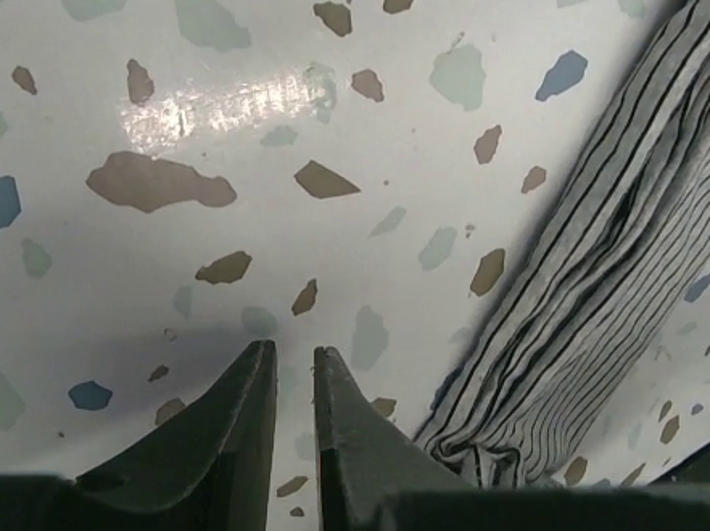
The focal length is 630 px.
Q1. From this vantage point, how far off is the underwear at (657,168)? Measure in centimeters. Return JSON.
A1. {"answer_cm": 19.3}

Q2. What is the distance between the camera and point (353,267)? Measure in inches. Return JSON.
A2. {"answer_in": 6.5}

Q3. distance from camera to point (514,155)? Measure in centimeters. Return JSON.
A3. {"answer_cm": 17.9}

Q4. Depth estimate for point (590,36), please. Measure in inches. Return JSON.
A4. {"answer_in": 6.9}

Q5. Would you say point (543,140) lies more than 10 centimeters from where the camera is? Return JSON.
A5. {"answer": true}

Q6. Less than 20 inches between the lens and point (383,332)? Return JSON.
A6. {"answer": true}

